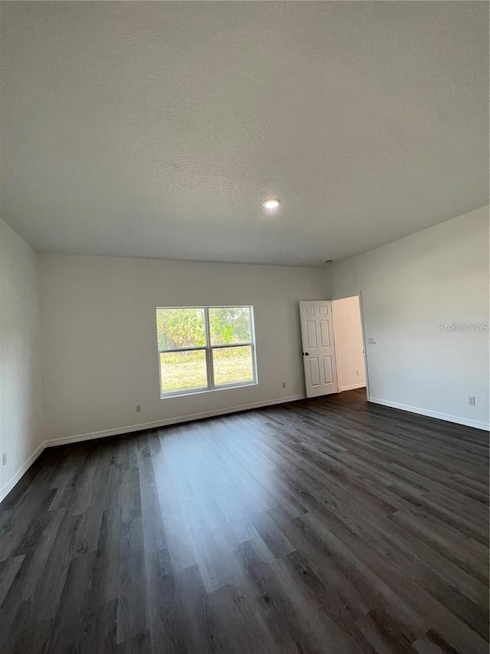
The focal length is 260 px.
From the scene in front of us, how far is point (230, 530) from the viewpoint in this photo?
185 centimetres

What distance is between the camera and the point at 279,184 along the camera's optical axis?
7.61 feet

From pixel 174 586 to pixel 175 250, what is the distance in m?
3.71

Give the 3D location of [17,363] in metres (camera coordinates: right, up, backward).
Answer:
(-2.56, -0.41, -2.90)

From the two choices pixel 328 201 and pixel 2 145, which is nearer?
pixel 2 145

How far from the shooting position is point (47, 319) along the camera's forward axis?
3.73 m

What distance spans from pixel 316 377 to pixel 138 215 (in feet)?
14.5

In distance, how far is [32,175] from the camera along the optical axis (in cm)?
202

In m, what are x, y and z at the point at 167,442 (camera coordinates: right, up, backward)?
(-1.08, -1.59, -3.56)

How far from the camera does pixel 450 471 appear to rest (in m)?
2.39

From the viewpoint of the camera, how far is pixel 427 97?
153cm

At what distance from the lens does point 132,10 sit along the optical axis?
104 centimetres

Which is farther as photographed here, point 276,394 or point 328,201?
point 276,394

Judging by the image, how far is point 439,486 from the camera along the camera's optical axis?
2184 mm

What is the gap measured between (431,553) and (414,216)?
3.41 metres

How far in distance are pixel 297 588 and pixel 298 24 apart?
2.73 metres

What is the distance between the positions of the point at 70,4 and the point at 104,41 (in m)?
0.14

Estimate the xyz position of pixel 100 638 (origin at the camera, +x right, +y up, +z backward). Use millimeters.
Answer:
(-672, -1448, -1199)

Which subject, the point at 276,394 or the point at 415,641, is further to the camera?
the point at 276,394

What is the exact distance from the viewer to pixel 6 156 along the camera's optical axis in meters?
1.77

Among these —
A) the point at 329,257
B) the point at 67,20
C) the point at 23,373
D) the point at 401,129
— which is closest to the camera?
the point at 67,20

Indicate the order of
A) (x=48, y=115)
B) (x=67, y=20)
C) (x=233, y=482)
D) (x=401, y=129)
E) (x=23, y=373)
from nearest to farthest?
(x=67, y=20) < (x=48, y=115) < (x=401, y=129) < (x=233, y=482) < (x=23, y=373)

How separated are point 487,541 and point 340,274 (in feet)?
14.8
